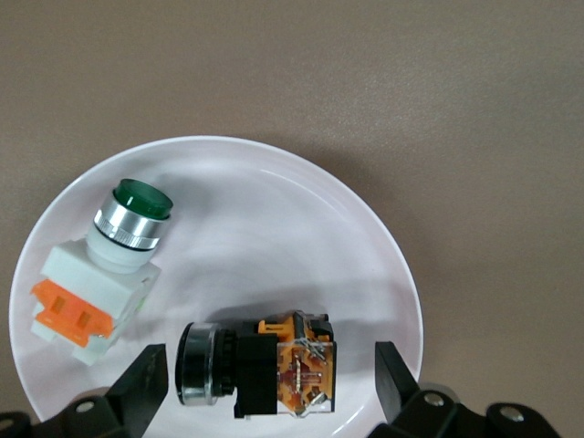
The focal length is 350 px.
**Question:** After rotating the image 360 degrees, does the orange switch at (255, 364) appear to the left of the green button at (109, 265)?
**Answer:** no

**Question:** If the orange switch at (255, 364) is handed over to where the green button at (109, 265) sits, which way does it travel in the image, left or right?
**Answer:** left

